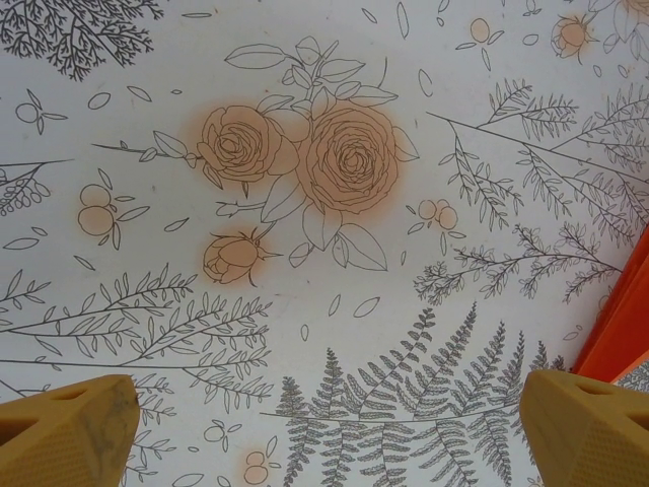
1. From the camera's point of view, is the spot at (115, 242) more than 190 mm away? (yes/no)
no
2. Please tell me the depth of the spot at (235, 314) as seen from the camera.
144 mm
3. depth of the spot at (150, 222)
133 mm
4. Which one is deeper in the image, the spot at (470, 170) or the spot at (190, 430)?
the spot at (470, 170)
5. What's the depth of the spot at (147, 229) in this frame?
133 mm
6. Distance of the spot at (228, 412) from the lens?
146 mm
